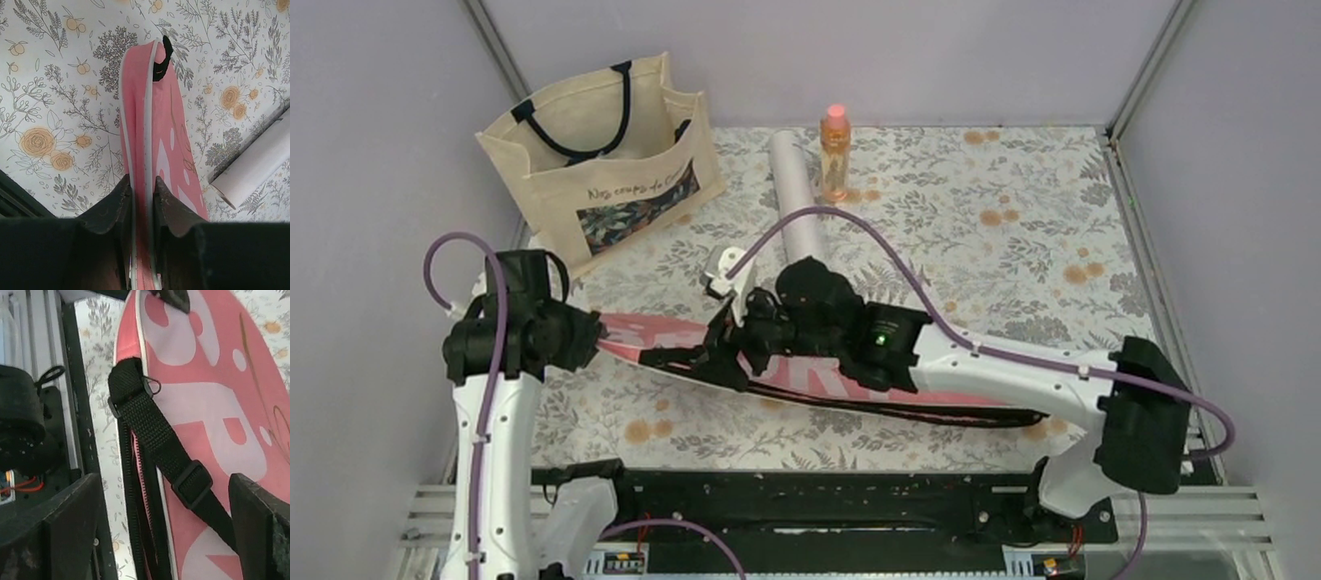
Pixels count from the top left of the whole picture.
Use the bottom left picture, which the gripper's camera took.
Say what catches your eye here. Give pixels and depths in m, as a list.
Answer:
- cover (221, 403): 0.220 m

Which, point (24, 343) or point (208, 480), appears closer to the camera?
point (208, 480)

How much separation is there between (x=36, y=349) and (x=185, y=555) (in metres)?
0.428

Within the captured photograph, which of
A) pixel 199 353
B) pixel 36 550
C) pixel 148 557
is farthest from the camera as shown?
pixel 199 353

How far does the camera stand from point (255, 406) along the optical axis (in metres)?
0.265

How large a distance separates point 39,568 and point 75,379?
16.48 inches

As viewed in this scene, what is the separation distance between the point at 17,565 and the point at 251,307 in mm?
484

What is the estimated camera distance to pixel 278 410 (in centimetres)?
30.4

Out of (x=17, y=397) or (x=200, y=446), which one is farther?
(x=17, y=397)

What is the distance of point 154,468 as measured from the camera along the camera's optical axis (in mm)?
177

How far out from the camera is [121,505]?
0.387m

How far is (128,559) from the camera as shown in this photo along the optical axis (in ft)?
1.186

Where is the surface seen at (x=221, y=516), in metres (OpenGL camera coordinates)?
(0.043, -0.045, -0.179)

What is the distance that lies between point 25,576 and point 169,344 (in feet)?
0.565

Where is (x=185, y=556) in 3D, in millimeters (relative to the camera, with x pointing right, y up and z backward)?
(22, -64, -172)

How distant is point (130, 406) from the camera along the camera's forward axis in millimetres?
177

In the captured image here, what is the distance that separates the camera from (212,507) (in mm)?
178

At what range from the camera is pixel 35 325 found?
527 mm
